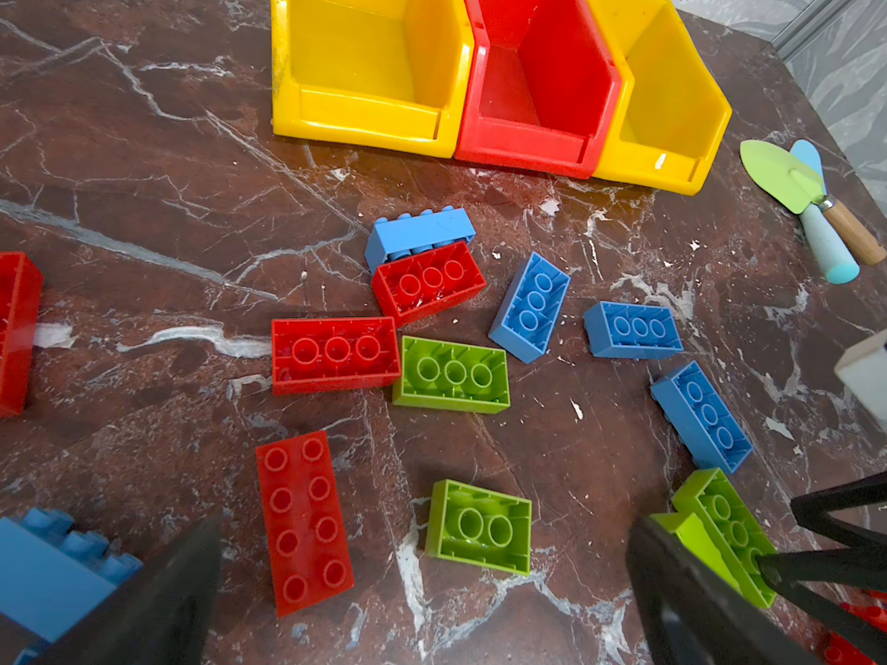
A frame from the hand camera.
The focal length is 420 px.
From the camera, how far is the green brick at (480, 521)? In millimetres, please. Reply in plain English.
It's roughly 205 mm from the lens.
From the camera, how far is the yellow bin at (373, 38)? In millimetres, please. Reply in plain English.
It's roughly 351 mm from the lens.
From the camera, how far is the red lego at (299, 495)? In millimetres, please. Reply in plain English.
It's roughly 185 mm from the lens.
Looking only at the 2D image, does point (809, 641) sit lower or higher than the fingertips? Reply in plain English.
Point (809, 641) is lower in the 2D image.
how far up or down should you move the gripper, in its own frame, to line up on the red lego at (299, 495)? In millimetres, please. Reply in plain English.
You'd move 65 mm down.
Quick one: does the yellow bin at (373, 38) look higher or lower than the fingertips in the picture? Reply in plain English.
The yellow bin at (373, 38) is higher in the picture.
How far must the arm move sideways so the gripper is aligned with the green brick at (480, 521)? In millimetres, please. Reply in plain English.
I'd say 30 mm right.
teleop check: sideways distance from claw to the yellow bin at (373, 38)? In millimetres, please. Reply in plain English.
37 mm left, roughly.
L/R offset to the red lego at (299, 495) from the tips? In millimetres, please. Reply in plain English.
It's 53 mm left.
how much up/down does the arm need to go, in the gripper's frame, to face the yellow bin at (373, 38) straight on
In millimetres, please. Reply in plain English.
Moving 121 mm up aligns it.
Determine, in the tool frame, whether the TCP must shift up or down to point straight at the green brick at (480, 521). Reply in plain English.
Move the gripper down.
